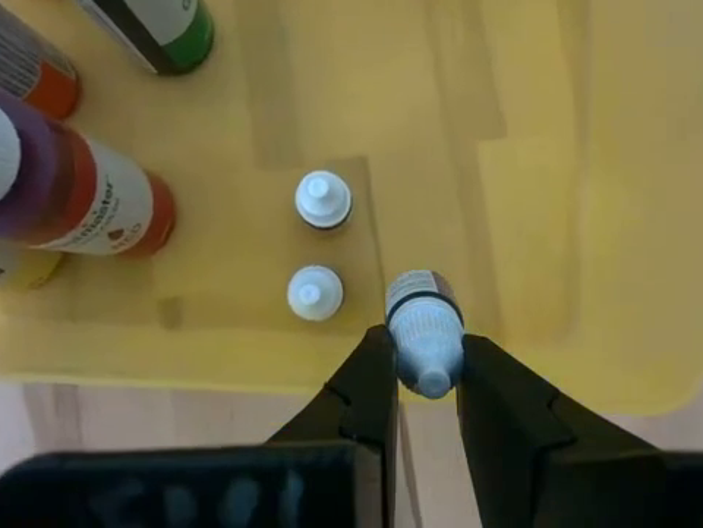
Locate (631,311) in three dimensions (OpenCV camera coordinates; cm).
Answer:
(11.4, 1.9, 18.4)

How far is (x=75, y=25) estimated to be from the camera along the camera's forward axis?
0.194 m

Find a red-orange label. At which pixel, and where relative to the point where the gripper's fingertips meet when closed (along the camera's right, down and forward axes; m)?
(75, 197), offset (-0.088, -0.037, 0.016)

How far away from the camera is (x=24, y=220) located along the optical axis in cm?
11.5

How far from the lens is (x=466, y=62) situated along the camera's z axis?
191 mm

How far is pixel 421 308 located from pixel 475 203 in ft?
0.313

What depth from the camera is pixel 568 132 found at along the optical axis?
188 mm

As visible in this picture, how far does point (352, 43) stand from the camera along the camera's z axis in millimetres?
192

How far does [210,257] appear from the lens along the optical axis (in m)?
0.188

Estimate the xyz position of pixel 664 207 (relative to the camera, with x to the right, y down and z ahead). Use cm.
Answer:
(12.9, -2.3, 18.6)

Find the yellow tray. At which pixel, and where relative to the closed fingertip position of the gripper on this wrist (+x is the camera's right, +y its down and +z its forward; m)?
(605, 176), offset (0.085, -0.056, 0.079)

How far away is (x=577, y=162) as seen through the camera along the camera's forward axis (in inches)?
7.38

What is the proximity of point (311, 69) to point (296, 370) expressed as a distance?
11.9 centimetres

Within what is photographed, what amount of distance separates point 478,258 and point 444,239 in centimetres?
1.6

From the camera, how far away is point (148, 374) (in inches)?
7.32

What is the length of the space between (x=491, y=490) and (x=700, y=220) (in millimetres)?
173

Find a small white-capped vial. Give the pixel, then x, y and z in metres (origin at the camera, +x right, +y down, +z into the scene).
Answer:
(425, 330), at (0.016, 0.014, 0.099)

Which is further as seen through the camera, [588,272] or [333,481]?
[588,272]

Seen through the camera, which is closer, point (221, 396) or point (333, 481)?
point (333, 481)

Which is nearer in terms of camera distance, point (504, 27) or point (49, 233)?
point (49, 233)
